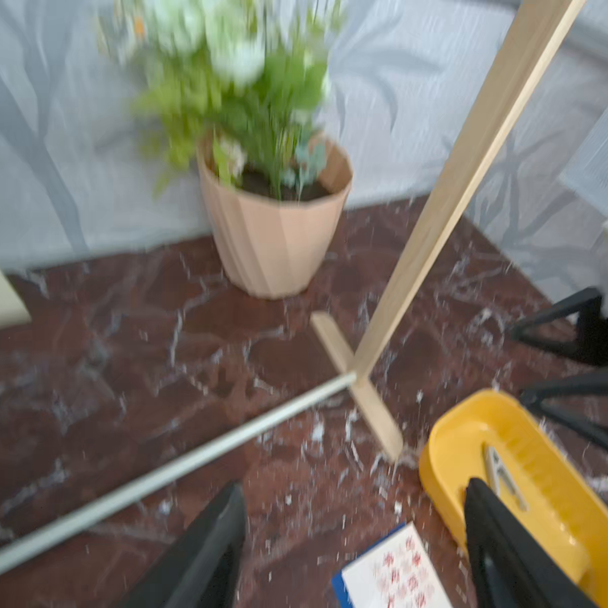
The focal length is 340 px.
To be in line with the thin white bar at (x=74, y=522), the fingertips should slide 25.4 centimetres left.
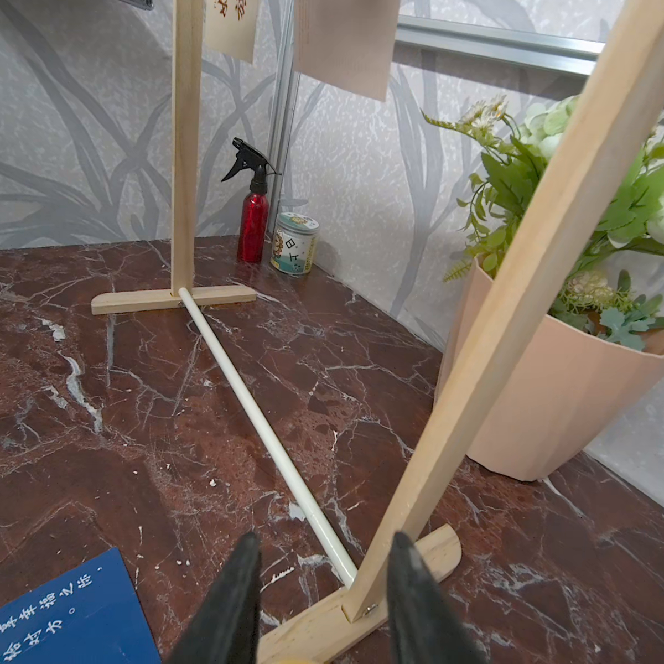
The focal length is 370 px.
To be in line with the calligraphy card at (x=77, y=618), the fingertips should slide 15.1 centimetres left.
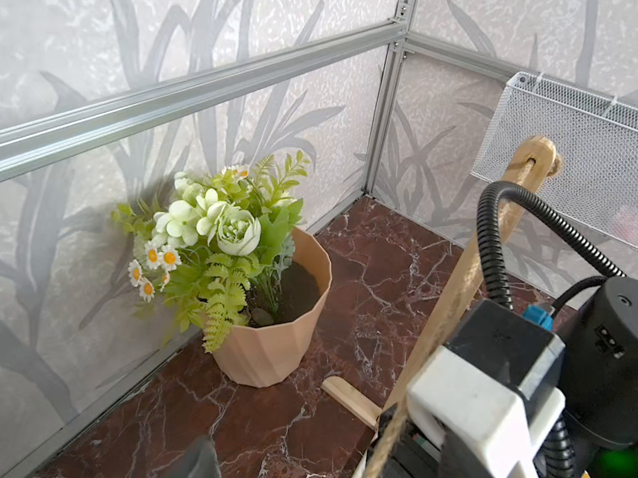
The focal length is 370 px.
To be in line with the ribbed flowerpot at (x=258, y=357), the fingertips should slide 9.4 centimetres left.
